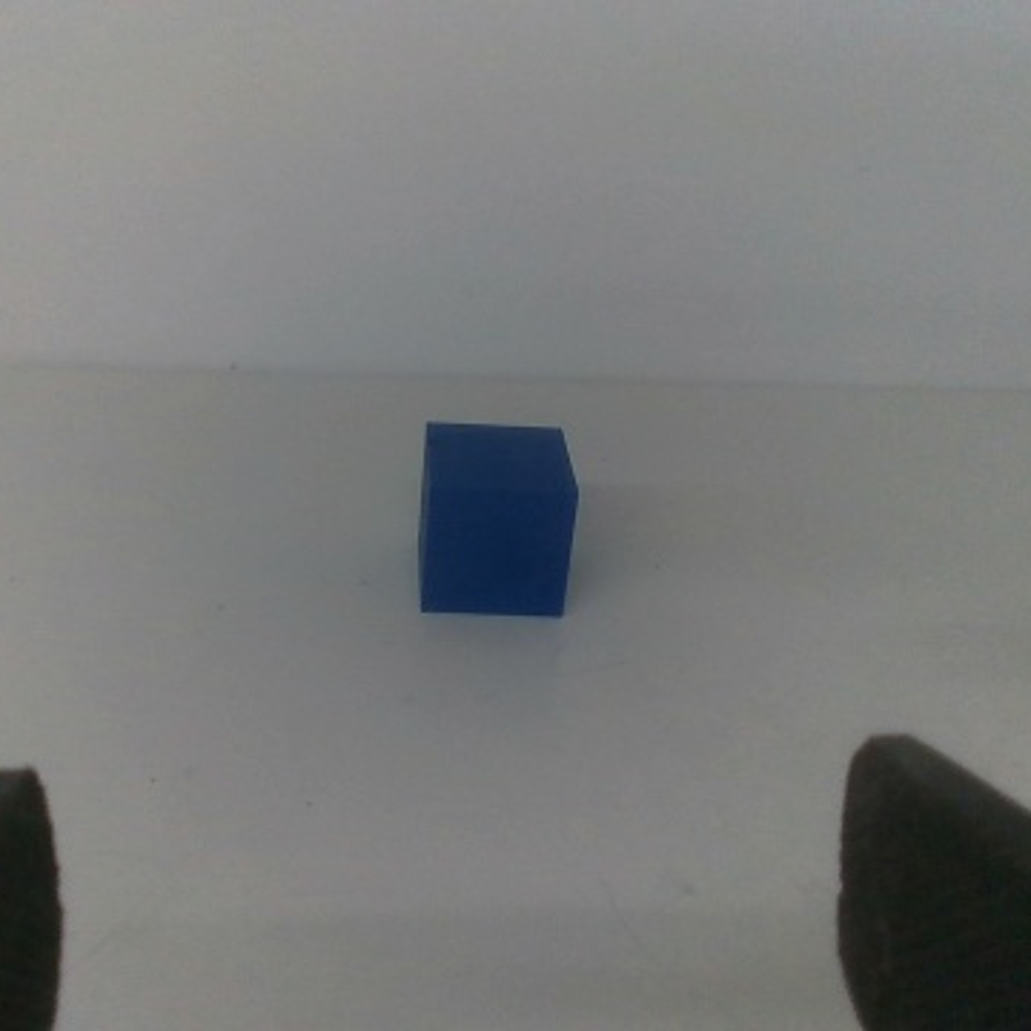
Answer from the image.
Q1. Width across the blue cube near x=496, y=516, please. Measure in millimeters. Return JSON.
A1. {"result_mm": 52}

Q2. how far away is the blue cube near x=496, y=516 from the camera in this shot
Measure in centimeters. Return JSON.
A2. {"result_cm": 43.9}

